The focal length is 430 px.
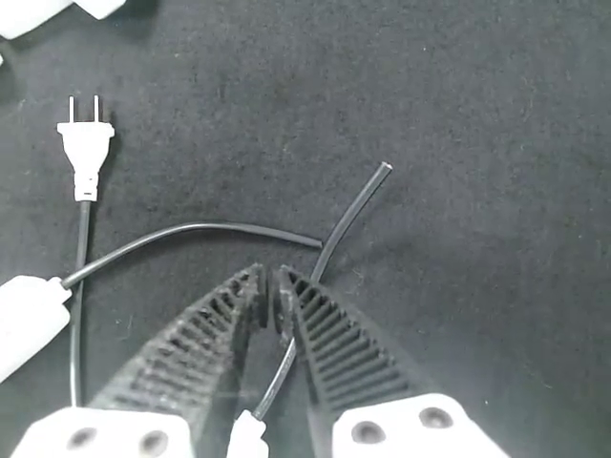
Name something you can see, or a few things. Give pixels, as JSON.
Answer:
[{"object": "cord", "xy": [350, 215]}]

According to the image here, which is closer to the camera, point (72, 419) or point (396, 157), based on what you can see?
point (72, 419)

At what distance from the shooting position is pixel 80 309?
20.7cm

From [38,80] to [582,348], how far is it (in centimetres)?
30.0

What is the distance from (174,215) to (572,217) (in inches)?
7.57

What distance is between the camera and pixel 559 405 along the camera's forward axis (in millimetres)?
192

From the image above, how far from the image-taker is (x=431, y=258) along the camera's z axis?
0.677ft

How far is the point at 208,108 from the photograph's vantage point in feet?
0.737

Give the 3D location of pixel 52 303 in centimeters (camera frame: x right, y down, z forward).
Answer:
(-11.4, 3.7, 20.1)

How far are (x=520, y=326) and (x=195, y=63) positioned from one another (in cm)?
20.7

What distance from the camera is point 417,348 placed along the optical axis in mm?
199

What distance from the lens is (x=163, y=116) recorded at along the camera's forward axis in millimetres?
225

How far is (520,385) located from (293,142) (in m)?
0.155

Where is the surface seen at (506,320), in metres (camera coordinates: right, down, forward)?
(0.095, 0.045, 0.200)

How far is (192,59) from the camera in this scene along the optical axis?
230mm

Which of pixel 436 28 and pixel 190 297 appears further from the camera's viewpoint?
pixel 436 28

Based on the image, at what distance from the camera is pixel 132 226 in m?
0.214
